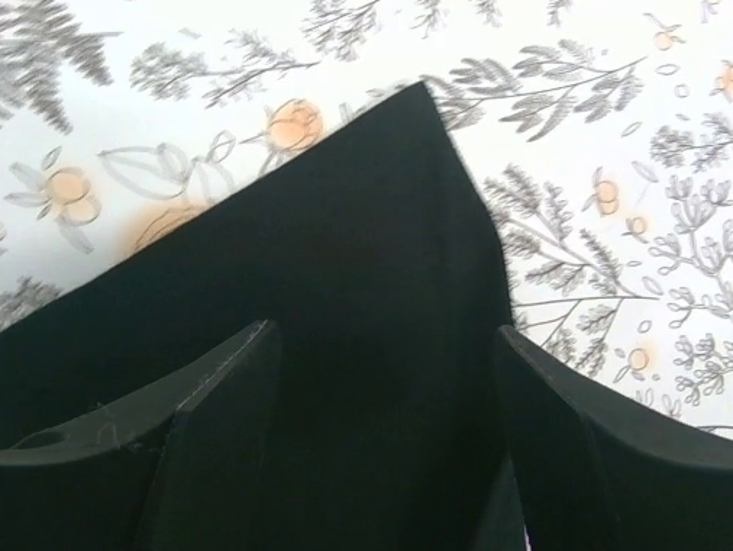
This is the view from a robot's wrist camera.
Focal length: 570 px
Prompt: From the camera, how far is the black t-shirt at (370, 234)?
A) 38 centimeters B) 19 centimeters C) 10 centimeters
Response: B

Prompt: Find the distance between point (199, 337) and the camera.
A) 35 centimeters B) 5 centimeters C) 9 centimeters D) 18 centimeters
Response: D

Prompt: Work out how far point (213, 150) is from the camera's viewpoint.
A) 32 centimeters B) 18 centimeters
Response: B

